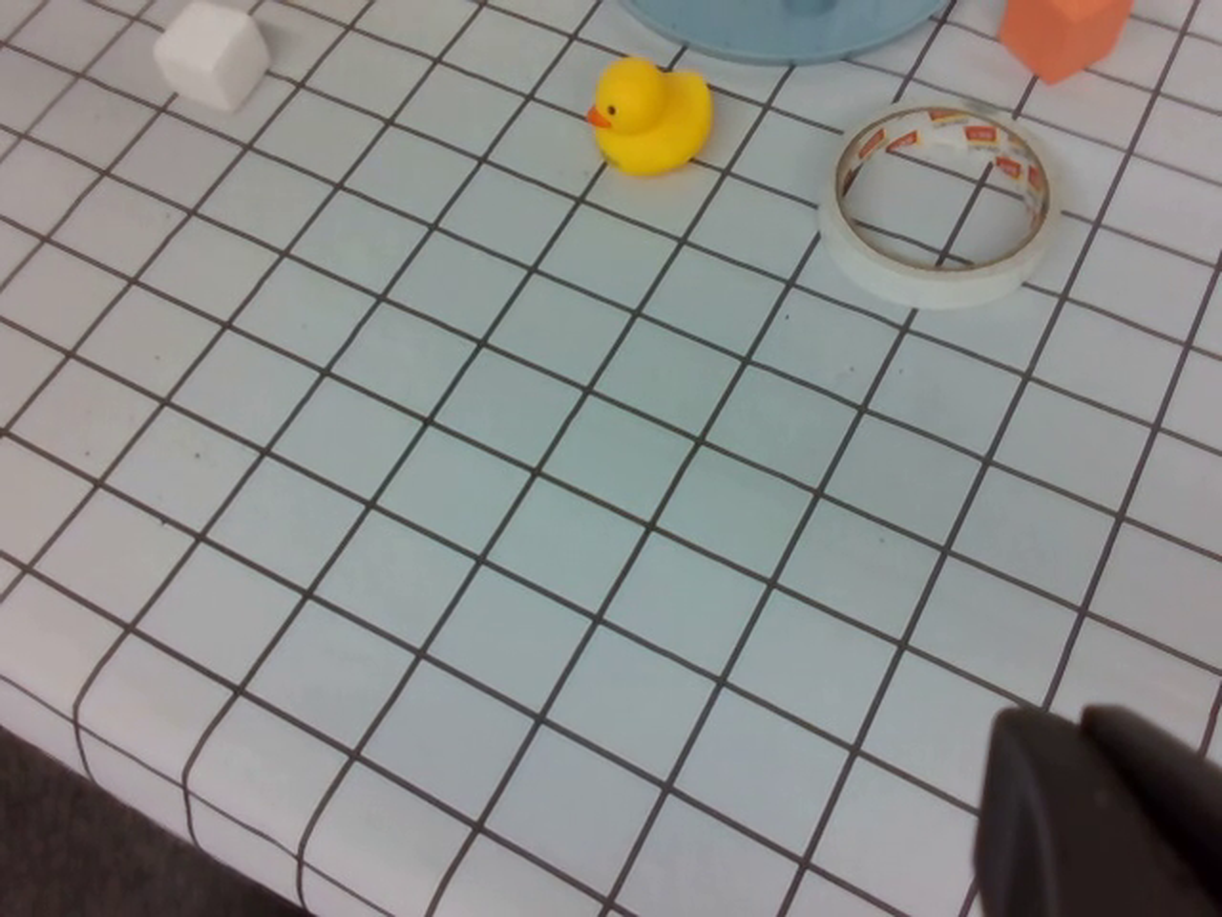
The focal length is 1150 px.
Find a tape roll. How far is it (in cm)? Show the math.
Pixel: (951, 128)
Edges: (821, 206), (1058, 206)
Span in the image = 1058 - 821 = 237 px
Actual span ≈ 9.2 cm
Distance from the camera = focal length × actual span / span in the image = 1150 × 9.2 / 237 = 44.6 cm
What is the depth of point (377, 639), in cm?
40.8
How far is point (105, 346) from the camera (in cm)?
47.0
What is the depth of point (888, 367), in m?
0.446
